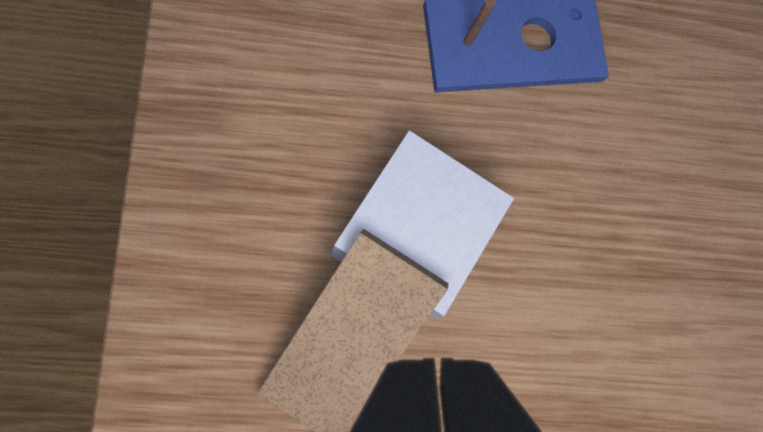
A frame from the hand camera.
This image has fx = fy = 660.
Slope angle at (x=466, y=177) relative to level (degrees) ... 0°
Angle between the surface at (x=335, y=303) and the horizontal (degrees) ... 28°
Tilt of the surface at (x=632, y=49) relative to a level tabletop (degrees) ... 0°
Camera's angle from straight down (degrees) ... 12°
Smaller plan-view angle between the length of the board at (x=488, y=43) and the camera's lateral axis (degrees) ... 6°
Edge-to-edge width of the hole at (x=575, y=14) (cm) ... 1 cm
